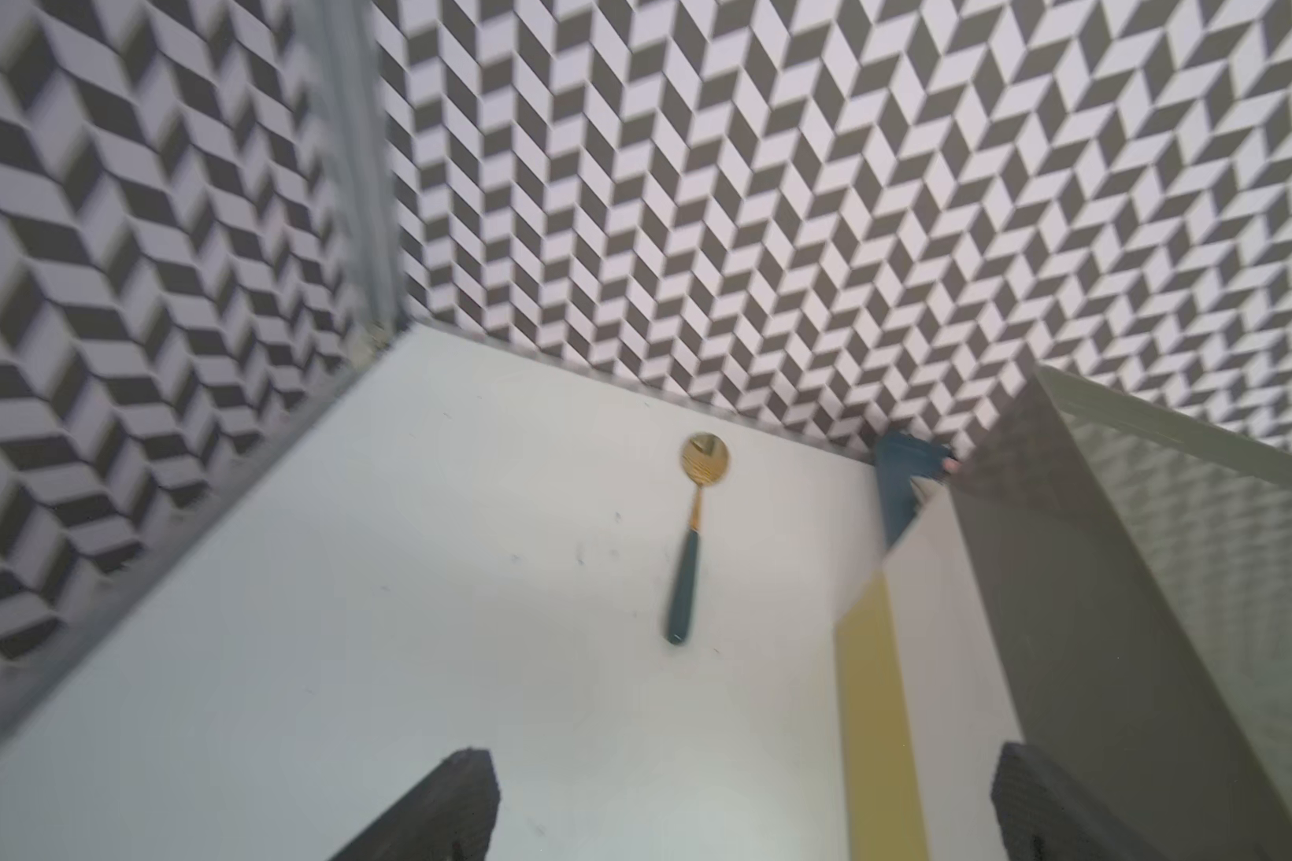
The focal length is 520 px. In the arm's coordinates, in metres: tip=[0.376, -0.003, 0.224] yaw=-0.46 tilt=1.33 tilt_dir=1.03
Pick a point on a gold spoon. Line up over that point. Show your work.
Gold spoon: at (702, 458)
Where the gripper would land: below the image
Gap right in the image ≈ 0.046 m
Gap up in the image ≈ 0.304 m
Image right, in the arm's axes = (cos(yaw), sin(yaw)) = (cos(-0.46), sin(-0.46)) = (0.896, -0.444)
Image up, in the arm's axes = (-sin(yaw), cos(yaw)) = (0.444, 0.896)
Move = gap right · image right + gap up · image up = 0.046 · (0.896, -0.444) + 0.304 · (0.444, 0.896) = (0.176, 0.252) m
Goal = tip + move = (0.376, -0.003) + (0.176, 0.252) = (0.552, 0.249) m
Distance to move = √(0.176² + 0.252²) = 0.307 m
Lined up already (within 0.02 m)? 0.307 ≥ 0.02, so no
